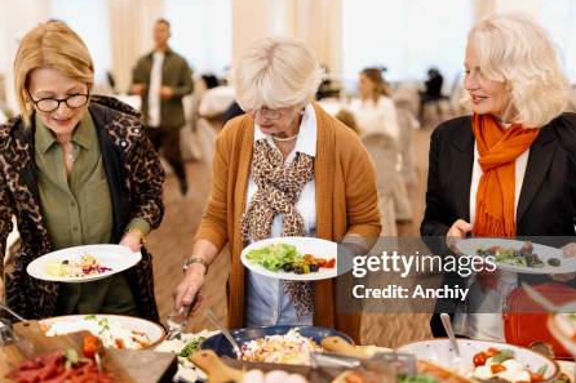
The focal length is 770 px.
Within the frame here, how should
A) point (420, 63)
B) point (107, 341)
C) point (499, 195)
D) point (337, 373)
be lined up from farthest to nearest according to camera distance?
point (420, 63) > point (499, 195) > point (107, 341) > point (337, 373)

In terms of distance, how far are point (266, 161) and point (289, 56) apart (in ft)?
0.98

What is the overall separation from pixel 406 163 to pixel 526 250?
225 inches

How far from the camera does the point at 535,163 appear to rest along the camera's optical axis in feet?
6.31

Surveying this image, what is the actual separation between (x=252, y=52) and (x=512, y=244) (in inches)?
30.7

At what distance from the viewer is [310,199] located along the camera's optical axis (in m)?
2.07

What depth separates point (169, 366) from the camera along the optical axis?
135 cm

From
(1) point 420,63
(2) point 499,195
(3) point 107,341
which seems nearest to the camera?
(3) point 107,341

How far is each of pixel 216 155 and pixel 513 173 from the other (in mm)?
793

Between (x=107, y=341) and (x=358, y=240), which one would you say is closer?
(x=107, y=341)

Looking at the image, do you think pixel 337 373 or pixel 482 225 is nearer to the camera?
pixel 337 373

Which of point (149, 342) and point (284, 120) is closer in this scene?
point (149, 342)

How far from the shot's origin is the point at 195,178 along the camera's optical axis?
8.39 m

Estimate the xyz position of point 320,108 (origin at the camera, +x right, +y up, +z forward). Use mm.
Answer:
(91, 229, 2143)

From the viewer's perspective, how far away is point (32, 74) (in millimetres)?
1860

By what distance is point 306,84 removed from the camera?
6.42 feet

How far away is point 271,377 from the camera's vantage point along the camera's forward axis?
1224 mm

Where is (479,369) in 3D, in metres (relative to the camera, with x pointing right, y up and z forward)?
(0.38, -0.35, 1.54)

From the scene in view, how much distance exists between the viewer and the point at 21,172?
1.95 meters

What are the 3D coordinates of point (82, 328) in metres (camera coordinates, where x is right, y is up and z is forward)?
(-0.45, -0.30, 1.69)

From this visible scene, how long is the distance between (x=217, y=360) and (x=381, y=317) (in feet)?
10.4

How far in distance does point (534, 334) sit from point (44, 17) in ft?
31.7

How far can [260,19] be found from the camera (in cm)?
1055
